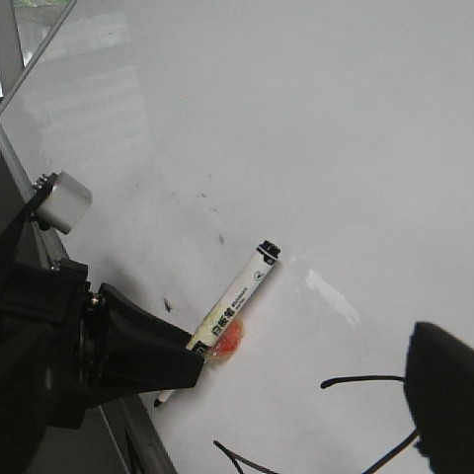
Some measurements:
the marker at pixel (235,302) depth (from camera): 31.3 cm
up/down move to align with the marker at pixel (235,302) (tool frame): 8.5 cm down
